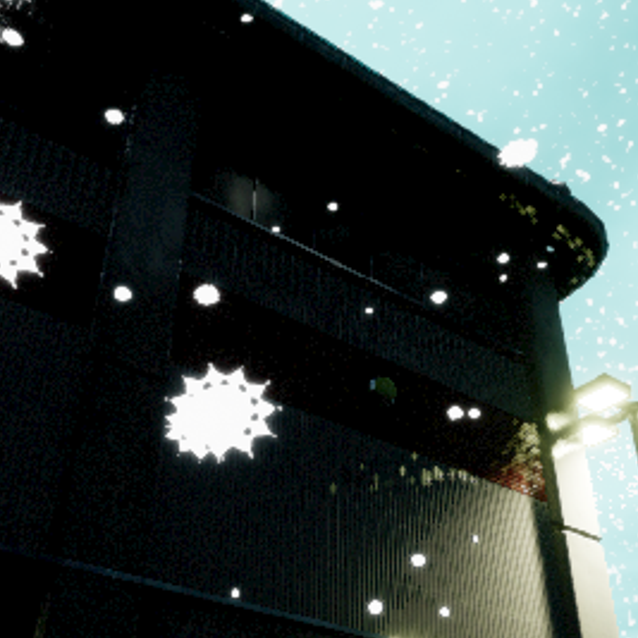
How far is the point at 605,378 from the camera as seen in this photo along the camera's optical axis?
13.3 metres

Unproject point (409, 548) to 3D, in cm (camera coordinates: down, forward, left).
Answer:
(321, 1036, -125)

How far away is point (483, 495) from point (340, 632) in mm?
4034

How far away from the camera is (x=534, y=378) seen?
46.5ft

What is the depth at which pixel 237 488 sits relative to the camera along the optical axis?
9.15 metres

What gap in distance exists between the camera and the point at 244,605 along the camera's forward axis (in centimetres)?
804

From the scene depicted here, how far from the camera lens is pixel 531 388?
14116mm

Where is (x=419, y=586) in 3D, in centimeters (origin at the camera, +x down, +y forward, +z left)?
(366, 1010, -136)

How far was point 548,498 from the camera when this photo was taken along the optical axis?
41.9 ft

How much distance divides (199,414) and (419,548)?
9.76m

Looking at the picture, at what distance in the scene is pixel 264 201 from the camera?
12.5 m

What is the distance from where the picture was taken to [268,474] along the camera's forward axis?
9.56 m

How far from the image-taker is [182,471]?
8798 millimetres

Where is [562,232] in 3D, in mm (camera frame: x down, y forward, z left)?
(-1463, 15703, -4575)
